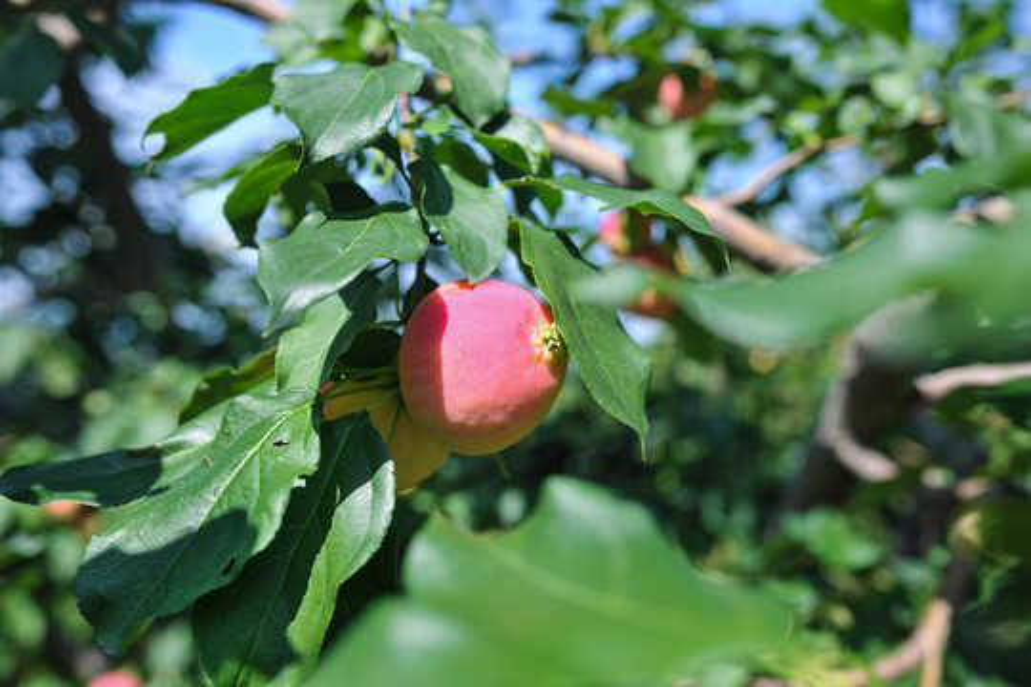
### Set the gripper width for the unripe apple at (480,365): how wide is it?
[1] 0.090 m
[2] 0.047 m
2

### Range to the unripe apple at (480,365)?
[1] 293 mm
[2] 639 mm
1

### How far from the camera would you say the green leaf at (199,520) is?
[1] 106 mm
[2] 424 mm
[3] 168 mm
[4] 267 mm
4

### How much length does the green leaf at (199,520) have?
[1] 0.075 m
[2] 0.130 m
1

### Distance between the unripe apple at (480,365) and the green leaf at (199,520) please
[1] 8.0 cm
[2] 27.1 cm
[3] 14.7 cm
1

